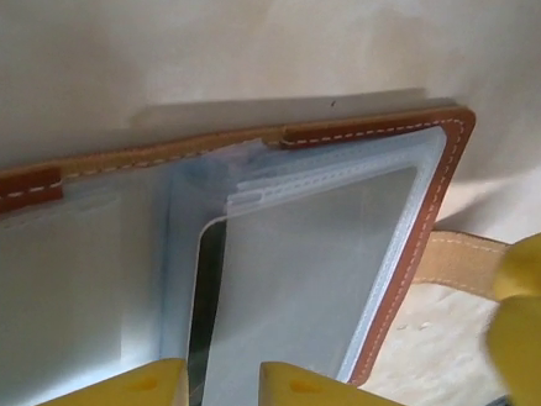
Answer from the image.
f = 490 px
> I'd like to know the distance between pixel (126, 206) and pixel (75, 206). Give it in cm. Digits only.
0.9
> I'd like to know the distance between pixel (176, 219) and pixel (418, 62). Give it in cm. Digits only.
6.3
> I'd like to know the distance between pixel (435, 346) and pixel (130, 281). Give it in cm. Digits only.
16.2
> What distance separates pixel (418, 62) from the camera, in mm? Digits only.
109
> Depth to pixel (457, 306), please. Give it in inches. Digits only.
8.0
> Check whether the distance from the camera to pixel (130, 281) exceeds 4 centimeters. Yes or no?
Yes.
